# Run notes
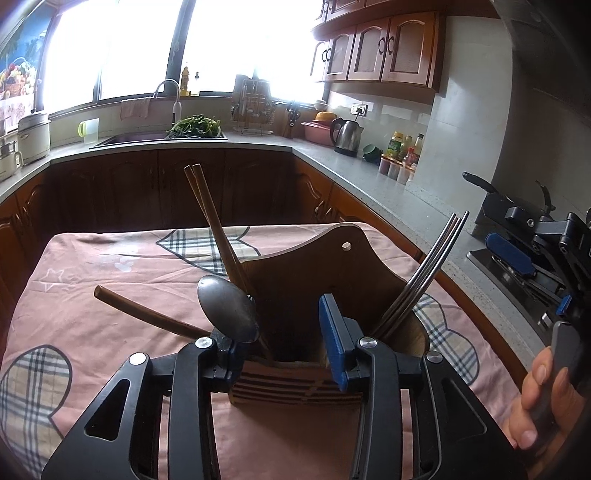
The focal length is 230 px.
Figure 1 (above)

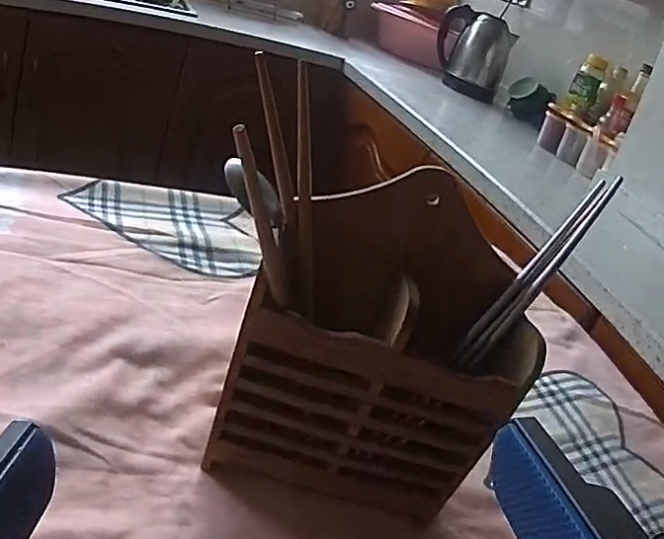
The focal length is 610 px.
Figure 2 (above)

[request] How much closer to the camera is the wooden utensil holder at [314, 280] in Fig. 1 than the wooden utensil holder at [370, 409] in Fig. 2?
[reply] 0.131 m
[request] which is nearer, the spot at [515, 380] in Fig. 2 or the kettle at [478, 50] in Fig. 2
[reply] The spot at [515, 380] in Fig. 2
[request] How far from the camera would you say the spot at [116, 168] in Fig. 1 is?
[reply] About 0.883 m
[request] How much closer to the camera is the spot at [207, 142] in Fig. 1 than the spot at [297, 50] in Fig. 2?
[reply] 0.306 m
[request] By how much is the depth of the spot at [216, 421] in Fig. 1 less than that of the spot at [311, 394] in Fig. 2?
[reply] 0.129 m
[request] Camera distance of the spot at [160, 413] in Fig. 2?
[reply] About 0.345 m
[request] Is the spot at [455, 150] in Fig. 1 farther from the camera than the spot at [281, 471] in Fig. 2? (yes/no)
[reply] Yes
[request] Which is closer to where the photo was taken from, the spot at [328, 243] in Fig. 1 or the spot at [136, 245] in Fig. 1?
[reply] The spot at [328, 243] in Fig. 1
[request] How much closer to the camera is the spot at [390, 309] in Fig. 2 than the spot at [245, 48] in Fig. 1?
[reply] 0.978 m
